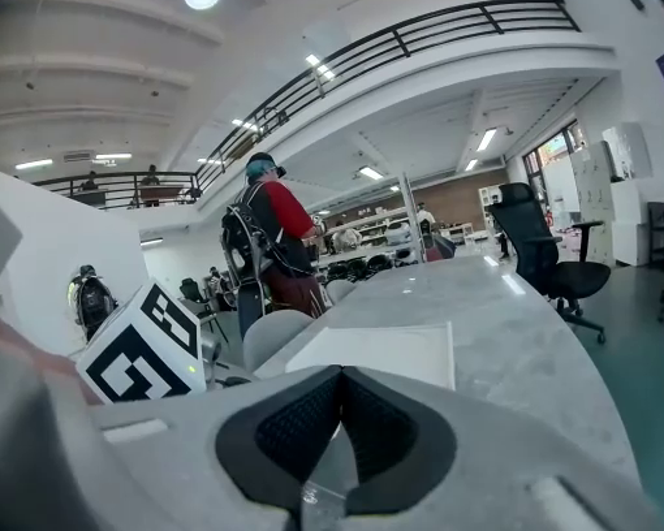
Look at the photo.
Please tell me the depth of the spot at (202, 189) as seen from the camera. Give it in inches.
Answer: Relative to the camera, the spot at (202, 189) sits at a depth of 176.1 inches.
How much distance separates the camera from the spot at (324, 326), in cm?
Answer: The spot at (324, 326) lies at roughly 61.9 centimeters from the camera.
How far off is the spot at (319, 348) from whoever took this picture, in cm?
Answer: The estimated depth of the spot at (319, 348) from the camera is 34.1 centimeters.
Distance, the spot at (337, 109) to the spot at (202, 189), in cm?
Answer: The actual distance between the spot at (337, 109) and the spot at (202, 189) is close to 413.7 centimeters.
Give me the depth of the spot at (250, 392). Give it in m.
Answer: Seen from the camera, the spot at (250, 392) lies at a depth of 0.069 meters.
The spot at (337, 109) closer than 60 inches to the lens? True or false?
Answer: false
